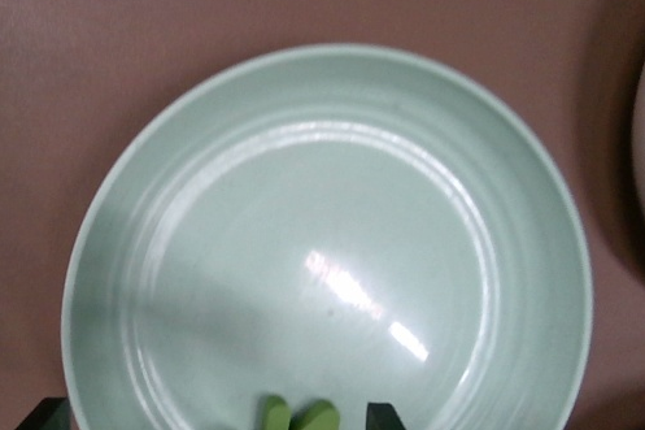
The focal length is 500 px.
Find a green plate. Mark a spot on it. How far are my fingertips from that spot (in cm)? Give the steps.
Where the fingertips would meet: pixel (219, 425), depth: about 16.4 cm
Green plate: pixel (338, 226), depth: about 19.9 cm
Forward = object depth - fingertip depth = 19.9 - 16.4 = 3.5 cm
Right of the fingertips: about 4.5 cm
Down from the fingertips: about -6.6 cm
Straight-line distance = sqrt(forward^2 + right^2 + down^2) = sqrt(3.5^2 + 4.5^2 + (-6.6)^2) = 8.7 cm
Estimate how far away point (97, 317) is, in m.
0.176
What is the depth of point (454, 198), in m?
0.202
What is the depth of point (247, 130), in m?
0.186
